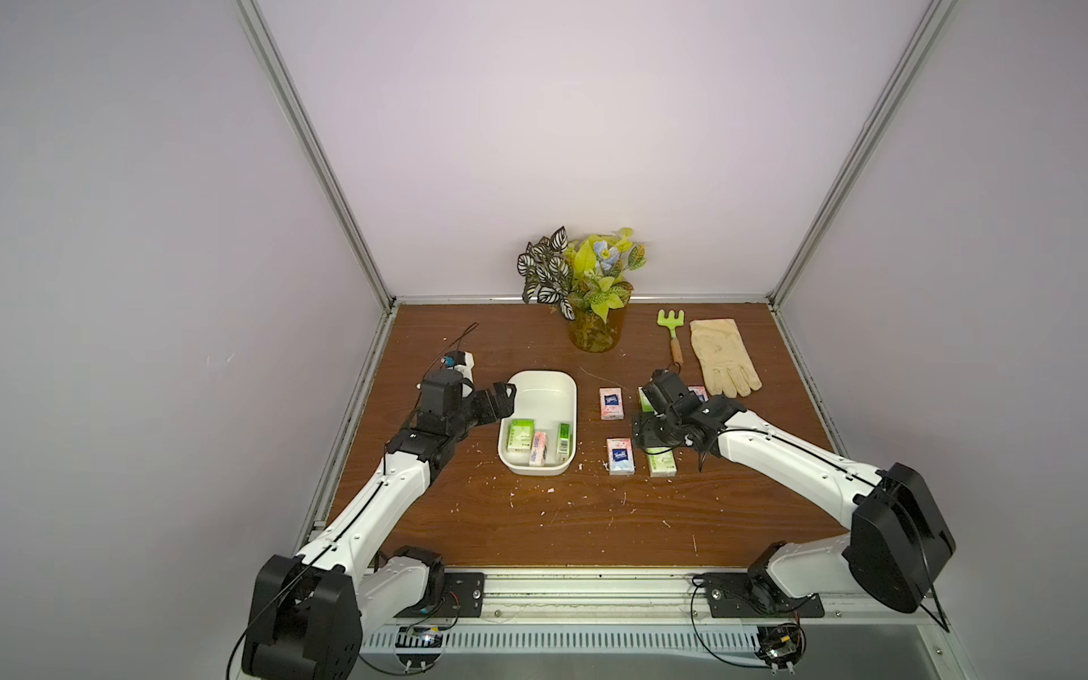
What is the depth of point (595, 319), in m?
0.949
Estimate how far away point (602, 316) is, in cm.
94.9
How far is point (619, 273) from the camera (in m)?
1.016
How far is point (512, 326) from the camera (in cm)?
117.3
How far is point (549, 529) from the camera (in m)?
0.827
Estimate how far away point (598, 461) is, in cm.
91.4
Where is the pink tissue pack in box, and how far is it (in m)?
(621, 459), 0.891 m
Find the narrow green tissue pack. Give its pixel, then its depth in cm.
(564, 451), 87.0 cm
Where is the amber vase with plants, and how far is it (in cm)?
(587, 275), 98.2 cm
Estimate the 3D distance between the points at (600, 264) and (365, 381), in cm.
70.2
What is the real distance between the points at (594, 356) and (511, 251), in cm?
35.3
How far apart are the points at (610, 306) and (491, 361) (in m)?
0.367
